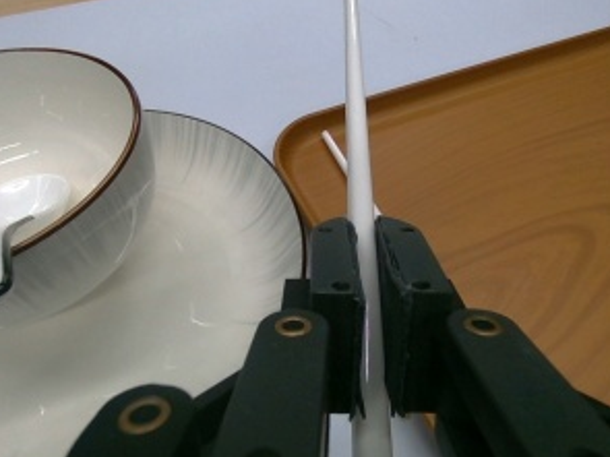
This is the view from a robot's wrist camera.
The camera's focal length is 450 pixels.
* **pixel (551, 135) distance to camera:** 251 mm
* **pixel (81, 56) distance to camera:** 177 mm
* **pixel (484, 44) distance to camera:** 315 mm
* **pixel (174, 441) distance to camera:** 51 mm
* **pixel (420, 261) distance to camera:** 84 mm
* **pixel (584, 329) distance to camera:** 178 mm
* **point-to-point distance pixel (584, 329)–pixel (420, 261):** 136 mm
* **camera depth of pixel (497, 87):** 280 mm
